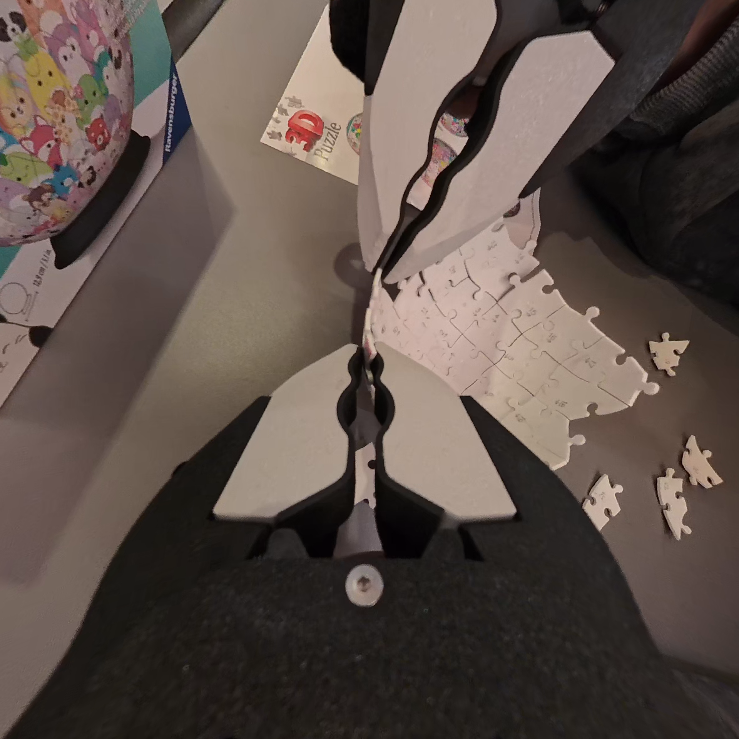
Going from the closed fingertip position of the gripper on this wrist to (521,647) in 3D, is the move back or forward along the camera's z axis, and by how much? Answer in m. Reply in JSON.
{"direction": "back", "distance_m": 0.101}

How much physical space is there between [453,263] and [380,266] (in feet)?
0.203

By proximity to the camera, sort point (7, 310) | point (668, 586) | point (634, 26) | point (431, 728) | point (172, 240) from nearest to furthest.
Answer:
point (431, 728) < point (634, 26) < point (7, 310) < point (172, 240) < point (668, 586)

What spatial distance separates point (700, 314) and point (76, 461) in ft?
1.523

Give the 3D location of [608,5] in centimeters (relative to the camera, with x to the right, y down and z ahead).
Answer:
(6.8, -10.4, 8.9)

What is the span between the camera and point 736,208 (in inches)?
8.28

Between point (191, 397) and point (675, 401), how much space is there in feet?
1.148

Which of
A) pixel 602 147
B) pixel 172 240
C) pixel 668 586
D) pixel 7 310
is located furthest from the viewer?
pixel 602 147

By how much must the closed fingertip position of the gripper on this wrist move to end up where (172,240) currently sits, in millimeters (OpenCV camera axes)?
(-110, -63, 32)

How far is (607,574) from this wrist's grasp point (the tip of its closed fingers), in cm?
10.9

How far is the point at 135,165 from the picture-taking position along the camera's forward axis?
0.161 meters

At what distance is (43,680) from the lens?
125mm

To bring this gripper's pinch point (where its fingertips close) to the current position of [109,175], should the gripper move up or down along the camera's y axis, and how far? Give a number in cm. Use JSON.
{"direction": "up", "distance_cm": 8.3}

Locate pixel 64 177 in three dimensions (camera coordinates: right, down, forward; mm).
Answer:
(-126, -79, 128)

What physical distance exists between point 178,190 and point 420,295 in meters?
0.154

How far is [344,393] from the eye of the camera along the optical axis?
3.81 inches

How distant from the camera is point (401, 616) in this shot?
0.149 feet

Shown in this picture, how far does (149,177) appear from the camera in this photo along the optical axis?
0.572 feet

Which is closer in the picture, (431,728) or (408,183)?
(431,728)

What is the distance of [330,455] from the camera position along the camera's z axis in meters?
0.076

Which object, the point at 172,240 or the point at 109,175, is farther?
the point at 172,240

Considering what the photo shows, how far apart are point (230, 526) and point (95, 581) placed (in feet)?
0.440

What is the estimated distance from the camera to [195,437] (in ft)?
0.517

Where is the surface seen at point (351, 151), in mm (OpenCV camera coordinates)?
(-12, -154, 219)

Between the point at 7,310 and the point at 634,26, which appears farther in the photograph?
the point at 7,310

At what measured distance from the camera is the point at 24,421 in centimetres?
14.1

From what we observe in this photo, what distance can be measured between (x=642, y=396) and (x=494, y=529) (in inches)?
10.26
